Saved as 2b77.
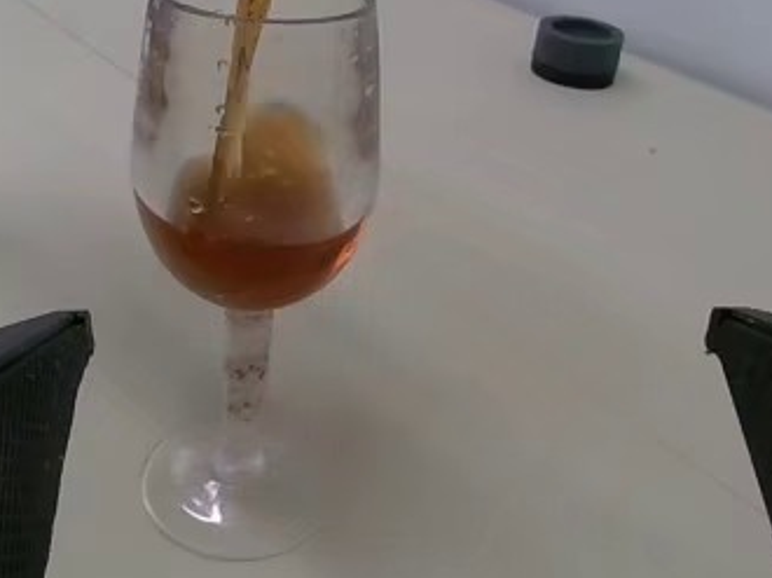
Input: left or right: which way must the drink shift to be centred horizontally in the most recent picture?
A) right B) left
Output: A) right
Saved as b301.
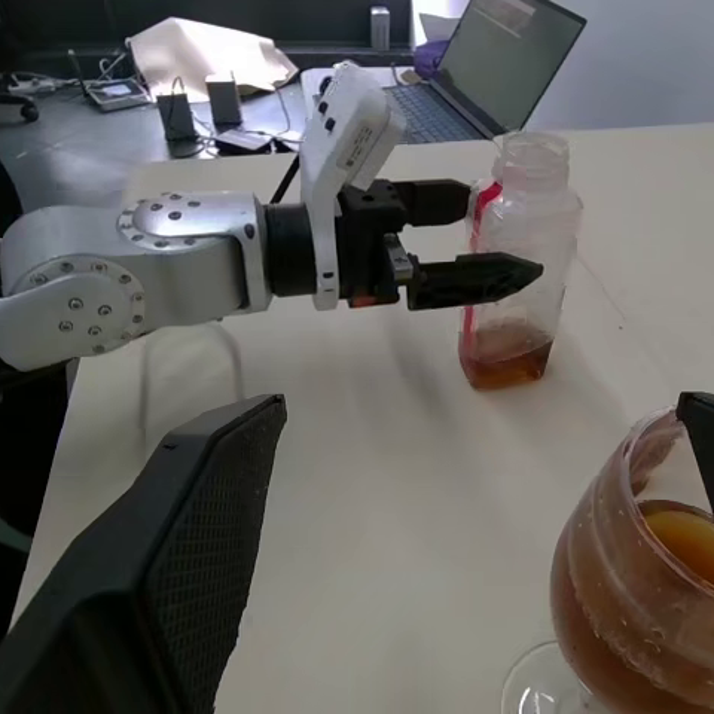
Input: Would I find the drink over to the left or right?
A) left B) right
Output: B) right
